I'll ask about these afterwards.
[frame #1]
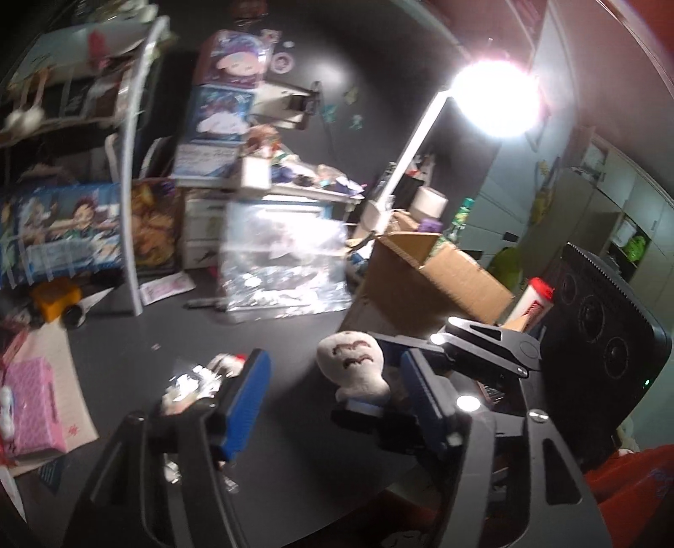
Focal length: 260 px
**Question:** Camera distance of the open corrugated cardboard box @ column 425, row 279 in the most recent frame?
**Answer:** Roughly 237 mm

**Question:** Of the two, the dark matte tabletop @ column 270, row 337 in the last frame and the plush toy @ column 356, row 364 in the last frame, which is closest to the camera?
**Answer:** The plush toy

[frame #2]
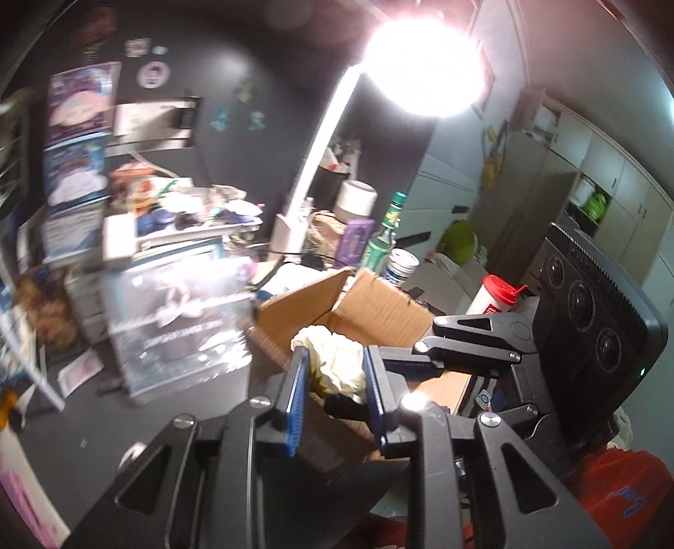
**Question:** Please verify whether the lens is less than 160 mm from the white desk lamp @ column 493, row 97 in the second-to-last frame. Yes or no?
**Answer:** No

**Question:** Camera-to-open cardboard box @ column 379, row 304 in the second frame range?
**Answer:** Roughly 326 mm

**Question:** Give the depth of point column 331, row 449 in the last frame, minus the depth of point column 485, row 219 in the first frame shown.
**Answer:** -813 mm

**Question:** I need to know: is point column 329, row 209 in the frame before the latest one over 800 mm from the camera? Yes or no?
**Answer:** No

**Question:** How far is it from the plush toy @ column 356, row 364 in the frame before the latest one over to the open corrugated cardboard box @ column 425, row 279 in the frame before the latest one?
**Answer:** Roughly 145 mm

